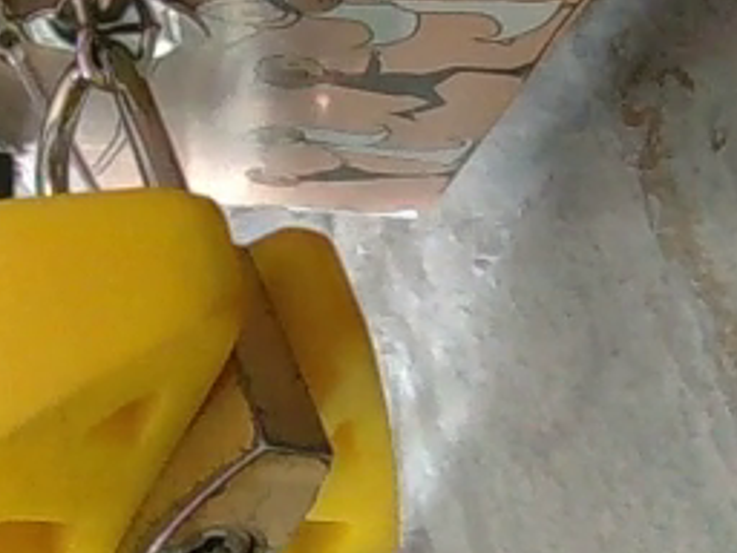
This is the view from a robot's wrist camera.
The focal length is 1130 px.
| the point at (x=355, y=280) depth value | 34.7cm |
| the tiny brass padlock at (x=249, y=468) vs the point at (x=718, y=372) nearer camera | The tiny brass padlock at (x=249, y=468) |
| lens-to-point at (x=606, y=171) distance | 21.3cm |
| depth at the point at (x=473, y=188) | 26.7cm |
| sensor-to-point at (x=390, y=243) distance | 32.0cm |
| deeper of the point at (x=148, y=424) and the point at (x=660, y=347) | The point at (x=660, y=347) |
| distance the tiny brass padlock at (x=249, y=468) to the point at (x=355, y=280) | 25.8cm |
